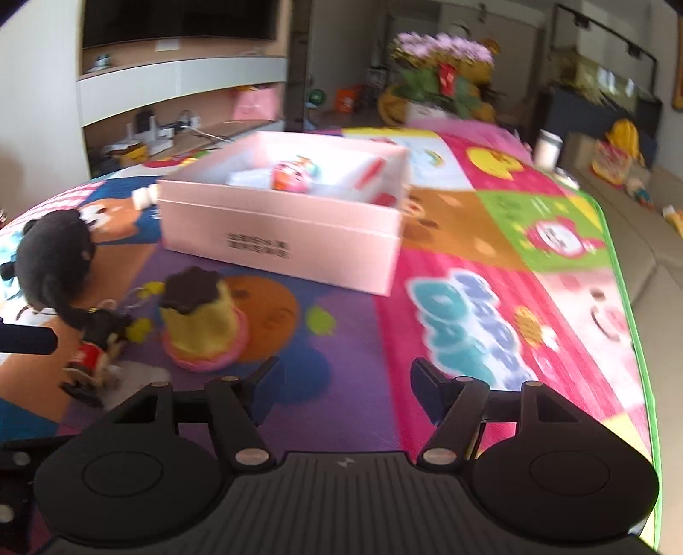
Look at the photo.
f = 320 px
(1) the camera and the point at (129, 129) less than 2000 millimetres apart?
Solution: yes
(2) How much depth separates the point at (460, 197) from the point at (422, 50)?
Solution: 501 millimetres
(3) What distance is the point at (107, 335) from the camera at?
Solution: 148 millimetres
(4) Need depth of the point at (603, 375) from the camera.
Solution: 200 millimetres
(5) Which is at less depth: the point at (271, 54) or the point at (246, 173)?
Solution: the point at (246, 173)
